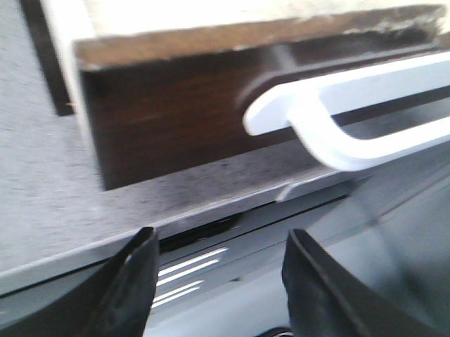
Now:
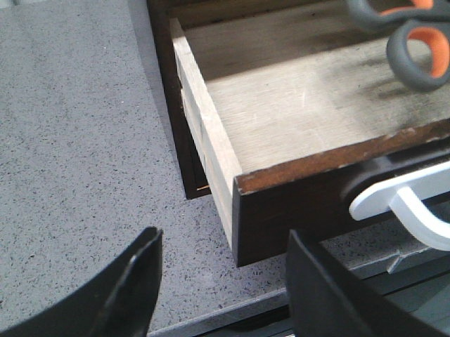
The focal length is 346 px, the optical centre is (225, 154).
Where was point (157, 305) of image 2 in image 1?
[11, 240]
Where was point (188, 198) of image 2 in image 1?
[59, 115]
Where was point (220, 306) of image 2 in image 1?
[95, 239]
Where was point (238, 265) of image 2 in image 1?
[102, 188]
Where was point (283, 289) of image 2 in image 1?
[170, 219]
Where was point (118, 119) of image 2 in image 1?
out of view
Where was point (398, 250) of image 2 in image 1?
[290, 179]
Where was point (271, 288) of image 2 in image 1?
[157, 217]
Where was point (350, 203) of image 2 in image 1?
[246, 110]
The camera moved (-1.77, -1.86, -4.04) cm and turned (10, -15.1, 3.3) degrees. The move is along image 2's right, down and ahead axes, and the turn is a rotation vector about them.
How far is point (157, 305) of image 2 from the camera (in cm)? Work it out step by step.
Match in image 1: (11, 240)
Lens distortion: small
With the camera's turn undone = (11, 240) rotated by (-10, 15.1, -3.3) degrees = (120, 303)
Parallax in x = 120 - 157 = -37 px
Pixels from centre = 120 - 225 = -105 px
Depth = (focal length * move right - pixels from centre * move ahead) / parallax = (346 * (-1.77) - (-105) * (-4.04)) / (-37) = (-612.42 - 424.2) / (-37) = -1036.62 / (-37) = 28.0 cm
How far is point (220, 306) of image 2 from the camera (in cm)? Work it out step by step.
Match in image 1: (95, 239)
Lens distortion: small
With the camera's turn undone = (95, 239) rotated by (-10, 15.1, -3.3) degrees = (194, 304)
Parallax in x = 194 - 220 = -26 px
Pixels from centre = 194 - 225 = -31 px
Depth = (focal length * move right - pixels from centre * move ahead) / parallax = (346 * (-1.77) - (-31) * (-4.04)) / (-26) = (-612.42 - 125.24) / (-26) = -737.66 / (-26) = 28.4 cm
